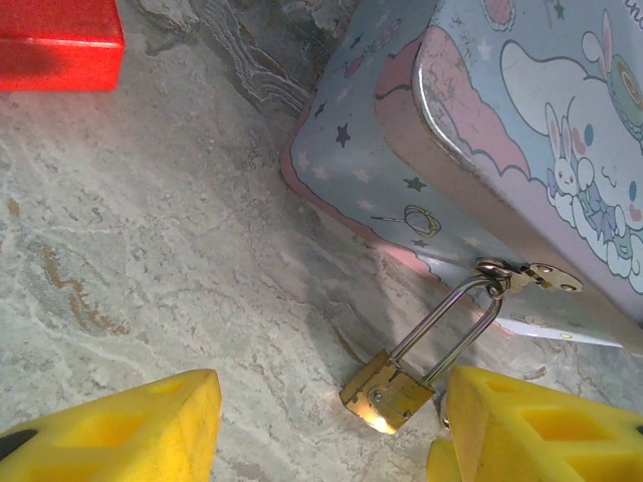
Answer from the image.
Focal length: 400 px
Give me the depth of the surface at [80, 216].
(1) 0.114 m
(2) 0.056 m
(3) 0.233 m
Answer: (1)
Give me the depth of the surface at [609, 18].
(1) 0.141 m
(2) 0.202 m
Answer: (1)
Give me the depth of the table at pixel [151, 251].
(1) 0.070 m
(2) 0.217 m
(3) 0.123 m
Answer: (3)
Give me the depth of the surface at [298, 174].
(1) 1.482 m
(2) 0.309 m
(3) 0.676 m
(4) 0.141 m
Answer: (4)
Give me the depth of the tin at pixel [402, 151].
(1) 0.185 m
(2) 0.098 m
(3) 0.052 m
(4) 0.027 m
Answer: (2)
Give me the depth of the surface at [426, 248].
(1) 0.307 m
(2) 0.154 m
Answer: (2)
